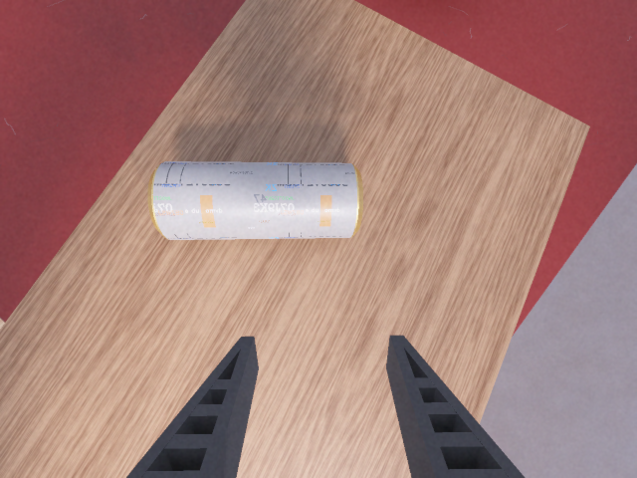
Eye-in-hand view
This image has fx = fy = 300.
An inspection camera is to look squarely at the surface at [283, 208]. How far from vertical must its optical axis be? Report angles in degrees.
28 degrees.

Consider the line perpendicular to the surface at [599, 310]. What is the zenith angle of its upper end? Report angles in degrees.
90 degrees.

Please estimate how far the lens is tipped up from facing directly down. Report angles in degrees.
12 degrees.

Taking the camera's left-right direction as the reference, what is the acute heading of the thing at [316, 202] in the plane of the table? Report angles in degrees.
2 degrees.

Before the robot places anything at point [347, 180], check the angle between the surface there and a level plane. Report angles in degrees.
12 degrees.

